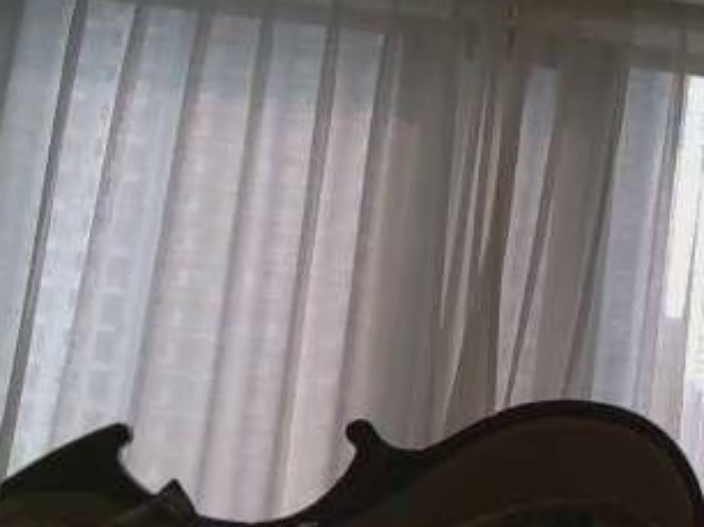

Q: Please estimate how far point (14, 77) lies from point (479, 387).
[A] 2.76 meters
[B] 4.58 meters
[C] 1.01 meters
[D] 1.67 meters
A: [D]
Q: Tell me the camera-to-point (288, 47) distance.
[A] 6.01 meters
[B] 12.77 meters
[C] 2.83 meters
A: [C]
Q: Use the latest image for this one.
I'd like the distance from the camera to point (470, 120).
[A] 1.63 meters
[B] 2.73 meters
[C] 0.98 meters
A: [B]
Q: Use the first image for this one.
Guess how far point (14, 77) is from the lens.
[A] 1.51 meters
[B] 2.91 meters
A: [B]
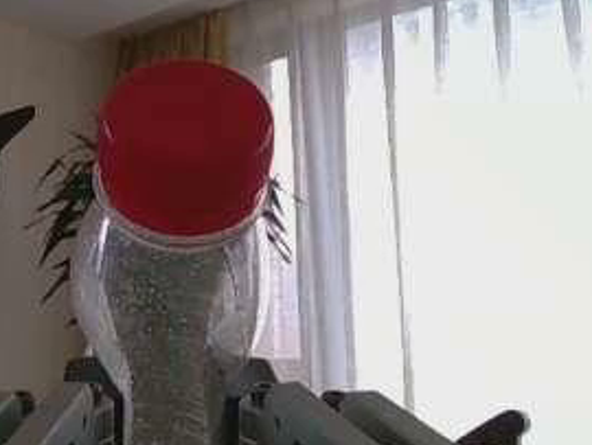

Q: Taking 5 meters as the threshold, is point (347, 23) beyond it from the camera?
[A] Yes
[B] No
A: [B]
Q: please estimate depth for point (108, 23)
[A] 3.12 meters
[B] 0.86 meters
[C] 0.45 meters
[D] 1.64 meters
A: [A]
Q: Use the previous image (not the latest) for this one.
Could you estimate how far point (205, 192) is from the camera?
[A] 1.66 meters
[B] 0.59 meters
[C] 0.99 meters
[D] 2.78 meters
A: [D]
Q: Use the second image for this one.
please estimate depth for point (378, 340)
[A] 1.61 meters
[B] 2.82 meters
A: [B]
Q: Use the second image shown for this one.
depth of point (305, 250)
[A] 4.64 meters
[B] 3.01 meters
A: [B]
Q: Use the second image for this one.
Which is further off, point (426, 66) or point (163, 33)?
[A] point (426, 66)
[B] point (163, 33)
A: [B]
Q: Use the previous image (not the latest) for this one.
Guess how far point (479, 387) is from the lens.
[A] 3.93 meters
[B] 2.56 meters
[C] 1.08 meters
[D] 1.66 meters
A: [B]
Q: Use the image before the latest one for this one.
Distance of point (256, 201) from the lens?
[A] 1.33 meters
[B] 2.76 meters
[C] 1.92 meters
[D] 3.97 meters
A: [B]
